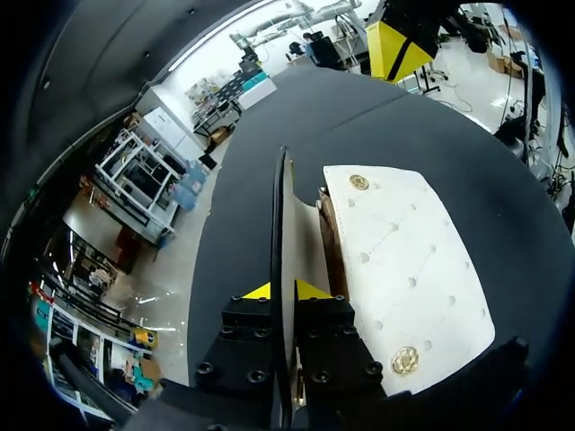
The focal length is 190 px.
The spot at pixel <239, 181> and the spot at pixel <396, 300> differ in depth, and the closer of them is the spot at pixel <396, 300>.
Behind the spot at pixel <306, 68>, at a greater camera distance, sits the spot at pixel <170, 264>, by 1.19 m.
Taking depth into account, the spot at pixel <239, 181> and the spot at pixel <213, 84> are 5.57 m apart.
